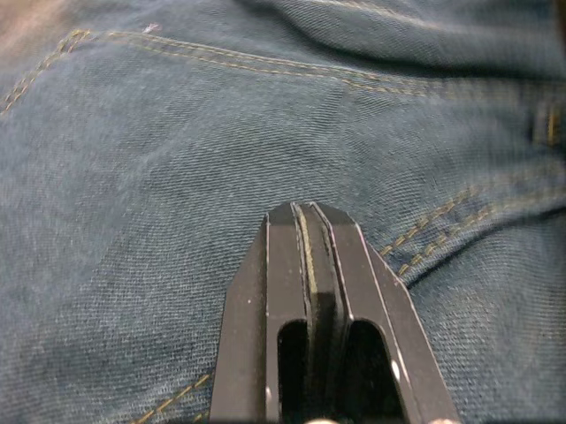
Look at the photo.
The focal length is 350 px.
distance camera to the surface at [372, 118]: 116 mm.
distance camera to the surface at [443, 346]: 78 mm.
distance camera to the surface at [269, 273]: 63 mm.
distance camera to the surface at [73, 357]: 82 mm.
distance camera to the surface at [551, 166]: 102 mm.
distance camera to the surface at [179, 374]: 81 mm.
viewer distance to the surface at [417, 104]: 118 mm.
